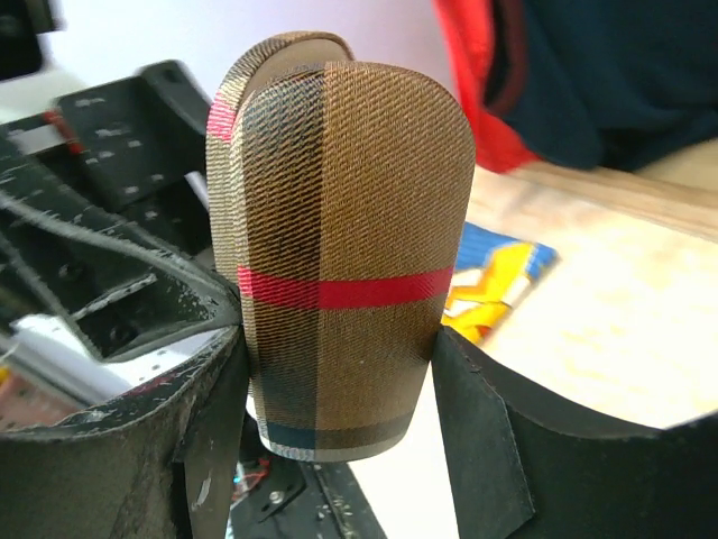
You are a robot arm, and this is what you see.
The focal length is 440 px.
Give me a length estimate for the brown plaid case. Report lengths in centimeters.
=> About 13.4 cm, I think.
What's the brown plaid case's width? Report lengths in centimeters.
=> Around 7.2 cm across.
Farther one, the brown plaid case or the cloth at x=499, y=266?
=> The cloth is farther.
